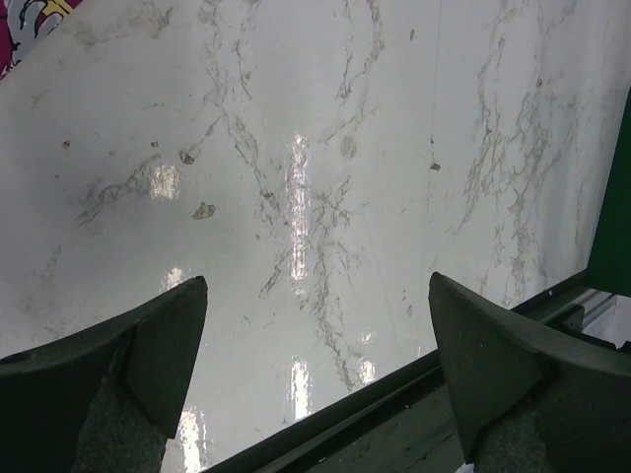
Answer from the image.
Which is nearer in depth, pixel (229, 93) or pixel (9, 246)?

pixel (9, 246)

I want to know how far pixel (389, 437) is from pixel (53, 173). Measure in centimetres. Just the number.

29.1

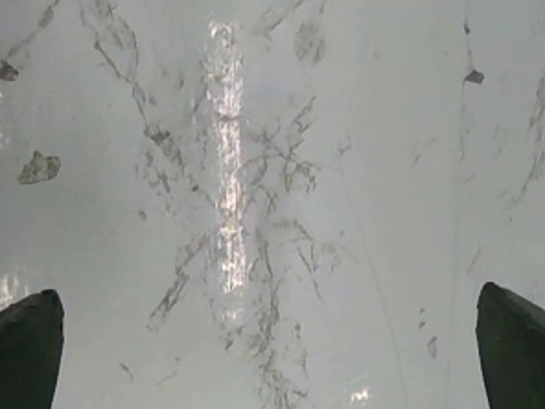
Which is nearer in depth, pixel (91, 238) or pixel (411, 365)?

pixel (91, 238)

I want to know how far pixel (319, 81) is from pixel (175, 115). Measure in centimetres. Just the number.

5.4

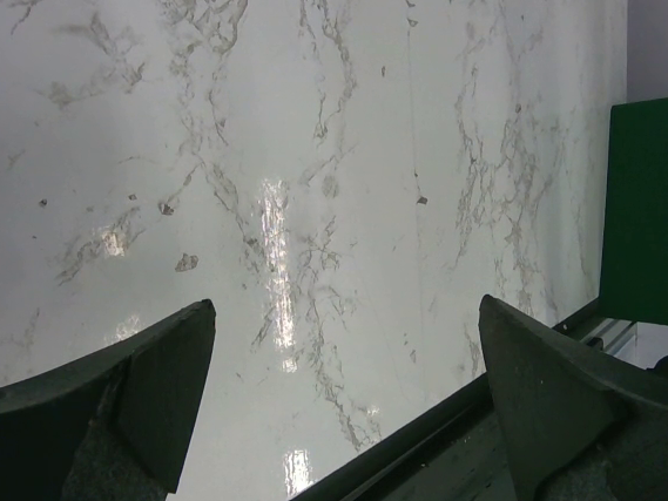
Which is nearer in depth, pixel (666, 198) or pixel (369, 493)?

pixel (369, 493)

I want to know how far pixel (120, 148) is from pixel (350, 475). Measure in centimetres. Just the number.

22.9

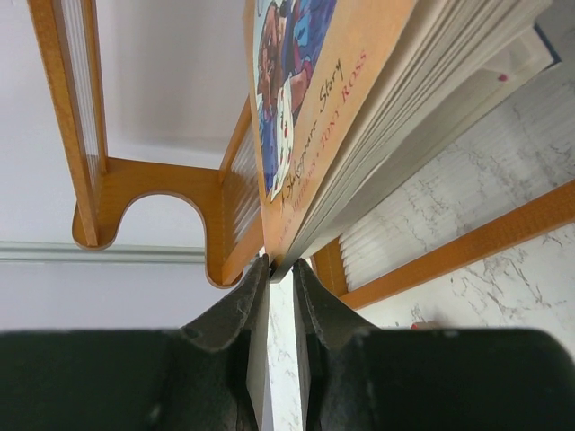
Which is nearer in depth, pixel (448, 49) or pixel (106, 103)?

pixel (448, 49)

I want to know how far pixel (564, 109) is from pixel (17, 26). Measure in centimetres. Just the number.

40.3

